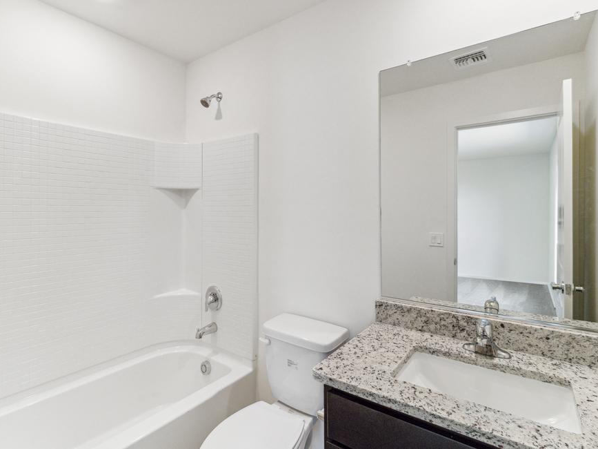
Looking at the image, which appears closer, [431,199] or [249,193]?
[431,199]

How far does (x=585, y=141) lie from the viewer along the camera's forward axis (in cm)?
105

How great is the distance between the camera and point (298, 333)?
1.55 m

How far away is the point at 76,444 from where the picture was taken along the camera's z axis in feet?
5.53

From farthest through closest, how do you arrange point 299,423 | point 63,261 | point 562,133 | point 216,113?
1. point 216,113
2. point 63,261
3. point 299,423
4. point 562,133

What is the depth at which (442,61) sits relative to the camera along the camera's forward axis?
133cm

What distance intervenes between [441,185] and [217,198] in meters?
1.41

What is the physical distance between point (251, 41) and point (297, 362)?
191 centimetres

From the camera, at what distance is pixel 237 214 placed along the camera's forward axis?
6.67 ft

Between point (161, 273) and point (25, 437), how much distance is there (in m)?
1.04

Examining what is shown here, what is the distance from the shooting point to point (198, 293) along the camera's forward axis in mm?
2263

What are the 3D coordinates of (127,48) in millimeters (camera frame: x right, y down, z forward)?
(-1125, -1154, 2051)

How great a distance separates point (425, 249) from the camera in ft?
4.72

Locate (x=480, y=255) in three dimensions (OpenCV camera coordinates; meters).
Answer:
(0.76, 0.13, 1.29)

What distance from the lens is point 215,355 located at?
6.98 ft

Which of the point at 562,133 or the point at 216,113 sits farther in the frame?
the point at 216,113

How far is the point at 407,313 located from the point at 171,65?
2.31m

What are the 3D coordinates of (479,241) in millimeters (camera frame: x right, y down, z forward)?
(757, 71, 1301)

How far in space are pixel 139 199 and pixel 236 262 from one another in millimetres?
780

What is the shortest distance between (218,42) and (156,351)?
213 centimetres

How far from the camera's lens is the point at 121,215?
201cm

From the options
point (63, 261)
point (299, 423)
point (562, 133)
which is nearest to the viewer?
point (562, 133)

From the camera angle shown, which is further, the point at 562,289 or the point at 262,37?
the point at 262,37
